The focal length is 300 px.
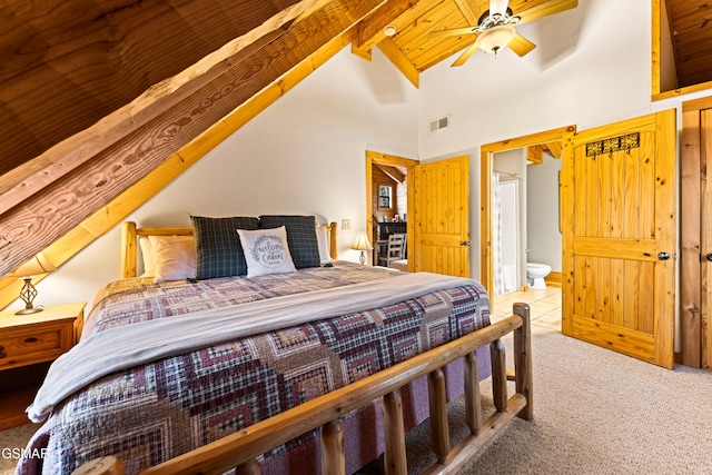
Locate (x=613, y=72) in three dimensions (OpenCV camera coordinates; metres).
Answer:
(2.26, -1.44, 2.62)

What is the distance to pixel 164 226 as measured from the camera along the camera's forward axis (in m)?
2.57

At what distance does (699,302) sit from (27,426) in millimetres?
4505

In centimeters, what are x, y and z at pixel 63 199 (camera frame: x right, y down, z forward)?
(-75, -10, 77)

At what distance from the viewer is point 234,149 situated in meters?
2.89

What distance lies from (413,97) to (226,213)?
3.09m

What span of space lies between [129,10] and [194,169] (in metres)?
2.67

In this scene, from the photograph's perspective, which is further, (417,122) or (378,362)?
(417,122)

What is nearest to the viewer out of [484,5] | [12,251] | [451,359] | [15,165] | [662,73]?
[15,165]

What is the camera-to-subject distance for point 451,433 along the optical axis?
161cm

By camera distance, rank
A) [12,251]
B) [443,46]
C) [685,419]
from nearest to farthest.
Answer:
[12,251] → [685,419] → [443,46]

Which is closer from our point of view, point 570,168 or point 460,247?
point 570,168

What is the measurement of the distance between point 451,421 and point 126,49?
6.71 feet

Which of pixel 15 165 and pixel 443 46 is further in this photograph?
pixel 443 46

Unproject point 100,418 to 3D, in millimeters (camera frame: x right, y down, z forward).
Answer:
(-636, 452, 745)

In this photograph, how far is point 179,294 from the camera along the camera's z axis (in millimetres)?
1685

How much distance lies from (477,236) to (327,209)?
1885 millimetres

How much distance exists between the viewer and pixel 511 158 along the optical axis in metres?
4.69

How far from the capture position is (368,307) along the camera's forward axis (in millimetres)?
1334

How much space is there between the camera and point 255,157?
3.01 meters

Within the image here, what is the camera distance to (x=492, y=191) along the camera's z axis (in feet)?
12.0

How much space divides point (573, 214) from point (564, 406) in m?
1.82

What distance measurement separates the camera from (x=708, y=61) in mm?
2584
